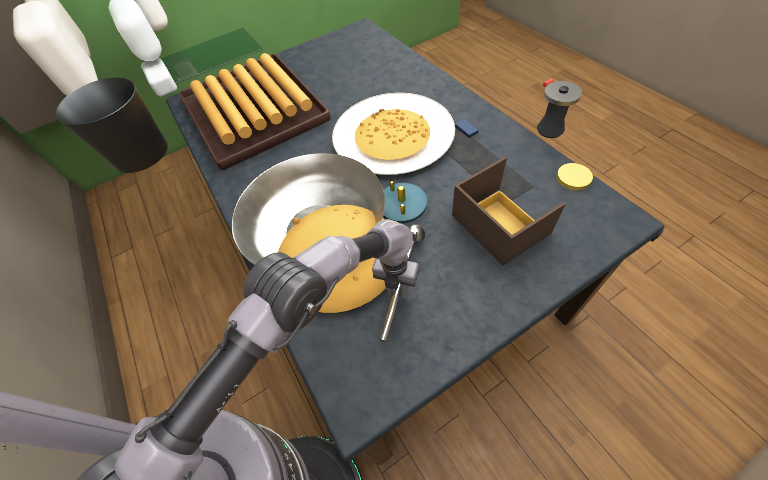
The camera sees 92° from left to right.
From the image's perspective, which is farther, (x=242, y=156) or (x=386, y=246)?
(x=242, y=156)

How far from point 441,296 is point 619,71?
272.7 centimetres

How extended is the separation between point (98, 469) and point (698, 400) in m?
1.990

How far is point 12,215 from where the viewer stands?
172.7cm

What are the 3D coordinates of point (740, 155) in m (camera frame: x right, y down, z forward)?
(2.137, -0.506, 2.231)

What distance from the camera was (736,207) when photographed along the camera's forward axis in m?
2.028

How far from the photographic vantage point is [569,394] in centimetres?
158.0

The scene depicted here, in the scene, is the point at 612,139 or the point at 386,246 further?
the point at 612,139

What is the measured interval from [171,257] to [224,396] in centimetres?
196.3

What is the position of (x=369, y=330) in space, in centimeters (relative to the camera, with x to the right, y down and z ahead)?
(-4.0, 25.2, 103.5)

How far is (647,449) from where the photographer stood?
144.5 cm

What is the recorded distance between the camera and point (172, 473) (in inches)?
18.52

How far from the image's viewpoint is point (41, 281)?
5.461ft

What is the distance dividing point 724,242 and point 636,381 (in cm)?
95.7

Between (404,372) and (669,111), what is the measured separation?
2.702 meters

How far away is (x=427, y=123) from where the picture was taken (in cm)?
147.8

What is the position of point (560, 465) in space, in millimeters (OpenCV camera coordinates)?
(684, 873, 1442)

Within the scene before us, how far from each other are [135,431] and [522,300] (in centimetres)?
90.9

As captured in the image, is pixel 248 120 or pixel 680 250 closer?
pixel 248 120

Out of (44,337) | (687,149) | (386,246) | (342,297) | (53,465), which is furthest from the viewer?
(687,149)

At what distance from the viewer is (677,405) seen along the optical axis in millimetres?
1520

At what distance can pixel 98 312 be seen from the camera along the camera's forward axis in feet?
6.296

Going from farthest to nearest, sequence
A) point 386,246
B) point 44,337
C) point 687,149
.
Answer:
point 687,149 > point 44,337 > point 386,246
